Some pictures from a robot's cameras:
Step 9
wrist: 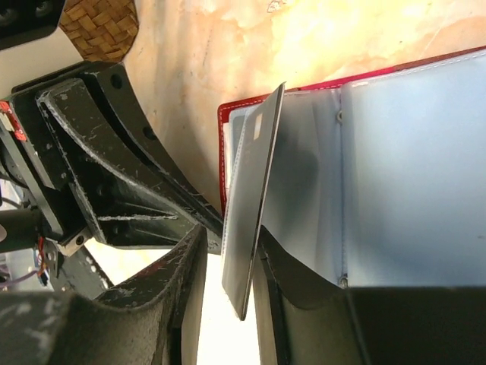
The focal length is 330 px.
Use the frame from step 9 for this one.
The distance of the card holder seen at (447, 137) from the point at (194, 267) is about 0.098 metres.
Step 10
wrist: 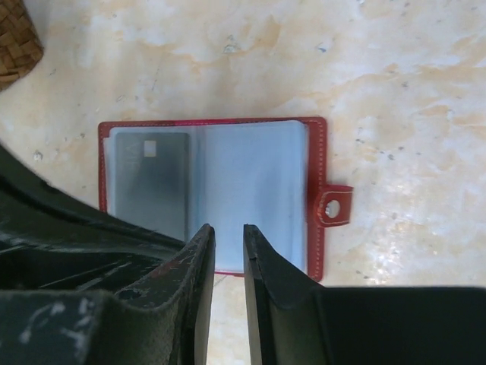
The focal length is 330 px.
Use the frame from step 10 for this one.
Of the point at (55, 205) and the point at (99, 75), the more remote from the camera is the point at (99, 75).
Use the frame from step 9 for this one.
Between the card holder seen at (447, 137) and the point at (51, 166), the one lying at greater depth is the point at (51, 166).
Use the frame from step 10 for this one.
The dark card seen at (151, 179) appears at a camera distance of 0.221 metres.
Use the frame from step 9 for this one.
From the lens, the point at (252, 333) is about 0.194 metres away.
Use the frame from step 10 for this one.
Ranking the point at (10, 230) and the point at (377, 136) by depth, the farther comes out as the point at (377, 136).
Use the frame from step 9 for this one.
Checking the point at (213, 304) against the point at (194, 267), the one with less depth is the point at (194, 267).
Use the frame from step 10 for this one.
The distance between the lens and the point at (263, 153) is 0.204 metres.
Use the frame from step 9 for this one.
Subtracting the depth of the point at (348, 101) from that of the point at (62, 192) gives 0.046 metres.
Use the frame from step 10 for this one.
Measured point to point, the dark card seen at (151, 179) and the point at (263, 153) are 0.078 metres apart.
